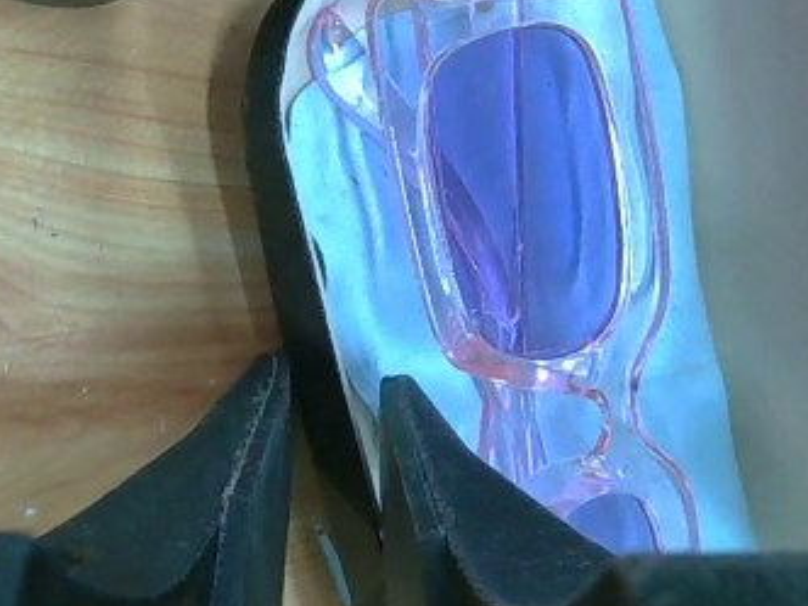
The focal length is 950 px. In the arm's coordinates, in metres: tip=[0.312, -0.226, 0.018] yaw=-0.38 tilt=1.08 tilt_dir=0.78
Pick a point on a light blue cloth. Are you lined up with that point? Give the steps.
Light blue cloth: pixel (349, 195)
Spot straight below the gripper: (300, 386)
Offset right in the image ≈ -0.009 m, after correcting for the viewing angle (in raw pixels, the point is right of the landing spot)
Offset up in the image ≈ 0.028 m
Image right, in the arm's axes = (cos(yaw), sin(yaw)) = (cos(-0.38), sin(-0.38)) = (0.929, -0.371)
Image up, in the arm's axes = (-sin(yaw), cos(yaw)) = (0.371, 0.929)
Move = offset right * image right + offset up * image up = -0.009 * (0.929, -0.371) + 0.028 * (0.371, 0.929) = (0.002, 0.029) m
Target = tip + move = (0.312, -0.226) + (0.002, 0.029) = (0.314, -0.197) m
Length of the move = sqrt(0.002^2 + 0.029^2) = 0.029 m
Lined up (within 0.02 m)? 0.029 >= 0.02, so no
